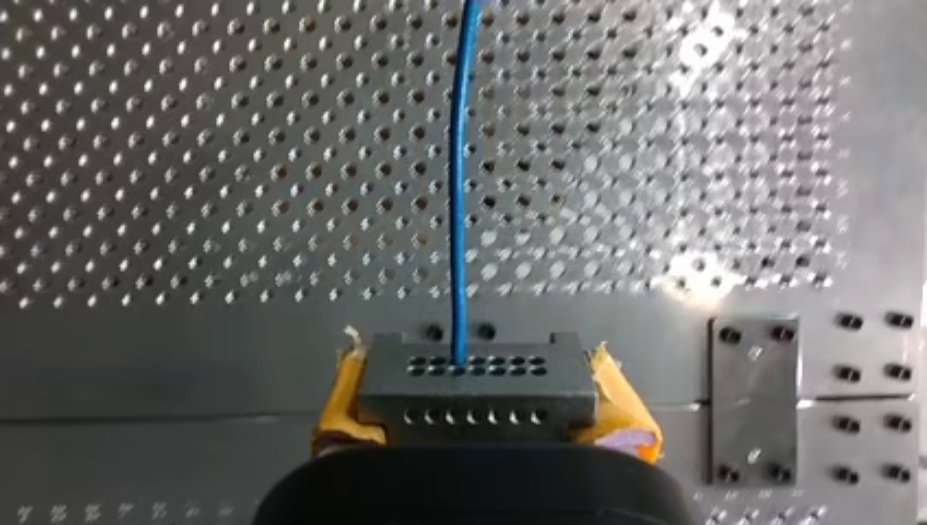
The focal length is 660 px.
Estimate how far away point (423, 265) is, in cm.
38.1
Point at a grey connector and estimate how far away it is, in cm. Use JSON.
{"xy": [477, 383], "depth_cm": 12.3}
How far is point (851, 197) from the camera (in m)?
0.379
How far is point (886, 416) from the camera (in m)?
0.387
